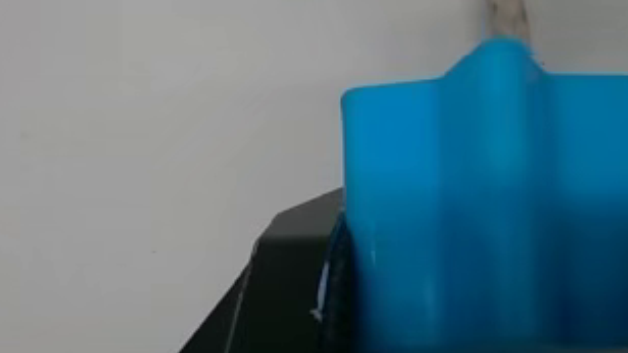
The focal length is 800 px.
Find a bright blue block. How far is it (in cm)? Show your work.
Position in the image: (496, 174)
Edge pixels: (490, 42), (507, 351)
Size in the image = sqrt((507 - 490)^2 + (351 - 42)^2) = 309 px
Actual size: about 2.9 cm
Depth = focal length * actual size / size in the image = 800 * 2.9 / 309 = 7.5 cm
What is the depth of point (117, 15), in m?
0.11
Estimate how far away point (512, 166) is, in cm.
7.4
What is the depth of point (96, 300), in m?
0.10
